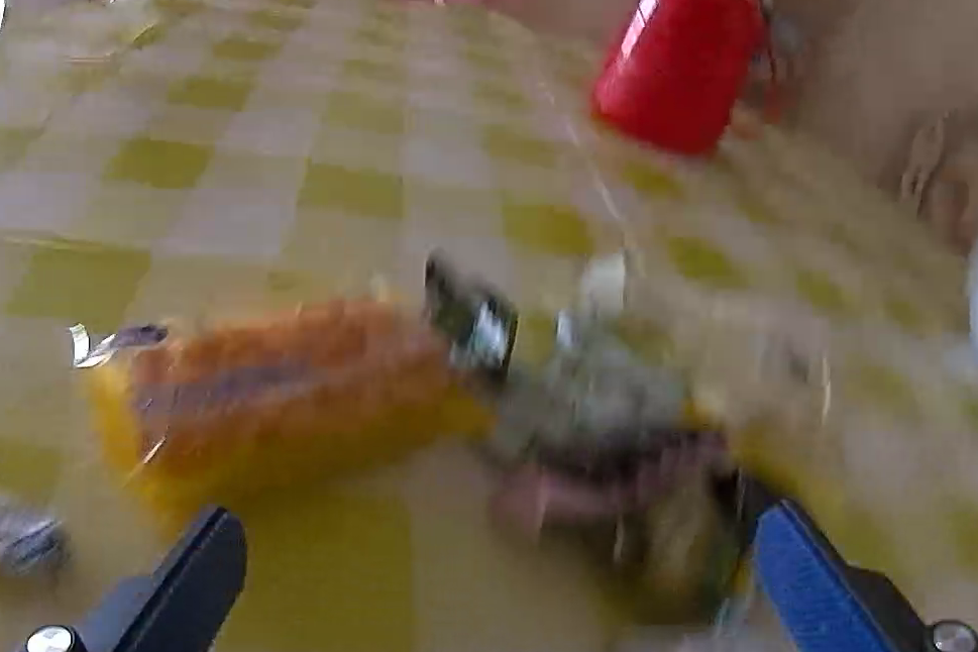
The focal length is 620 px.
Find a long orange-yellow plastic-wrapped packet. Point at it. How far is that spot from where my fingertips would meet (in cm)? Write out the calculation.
Where the fingertips would meet: pixel (503, 498), depth ≈ 13.1 cm
Long orange-yellow plastic-wrapped packet: pixel (290, 395), depth ≈ 15.7 cm
Forward = object depth - fingertip depth = 15.7 - 13.1 = 2.6 cm
Right of the fingertips ≈ -5.6 cm
Down from the fingertips ≈ -1.9 cm
Straight-line distance = √(forward² + right² + down²) = √(2.6² + (-5.6)² + (-1.9)²) = 6.5 cm
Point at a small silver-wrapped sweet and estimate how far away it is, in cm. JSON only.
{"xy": [7, 531], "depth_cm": 11.6}
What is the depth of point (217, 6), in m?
0.531
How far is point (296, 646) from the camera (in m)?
0.140
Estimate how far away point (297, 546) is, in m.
0.163
